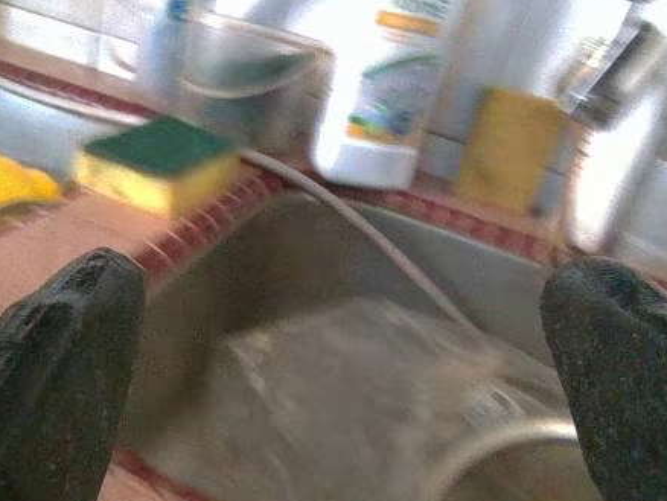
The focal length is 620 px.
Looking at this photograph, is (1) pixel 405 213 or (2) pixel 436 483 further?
(1) pixel 405 213

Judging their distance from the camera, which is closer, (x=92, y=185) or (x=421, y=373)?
(x=92, y=185)

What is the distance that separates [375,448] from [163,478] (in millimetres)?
213

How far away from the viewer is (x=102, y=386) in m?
0.080

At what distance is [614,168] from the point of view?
42.7 cm

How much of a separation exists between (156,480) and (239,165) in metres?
0.263

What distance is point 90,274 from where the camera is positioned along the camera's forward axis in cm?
8.6

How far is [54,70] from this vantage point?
551mm

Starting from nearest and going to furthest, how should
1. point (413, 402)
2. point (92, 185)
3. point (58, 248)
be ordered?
point (58, 248) → point (92, 185) → point (413, 402)

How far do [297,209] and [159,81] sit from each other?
0.171 m

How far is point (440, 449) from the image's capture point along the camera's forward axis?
38.4cm

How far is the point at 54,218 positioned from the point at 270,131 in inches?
7.04

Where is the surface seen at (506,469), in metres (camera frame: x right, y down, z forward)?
(0.104, 0.133, 0.380)

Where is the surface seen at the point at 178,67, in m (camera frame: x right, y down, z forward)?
(-0.127, -0.150, 0.495)

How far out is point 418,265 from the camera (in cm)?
46.3

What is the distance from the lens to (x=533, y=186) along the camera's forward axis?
479mm

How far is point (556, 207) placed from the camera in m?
0.460

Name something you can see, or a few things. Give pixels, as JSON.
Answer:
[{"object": "metal strainer", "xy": [518, 500]}]
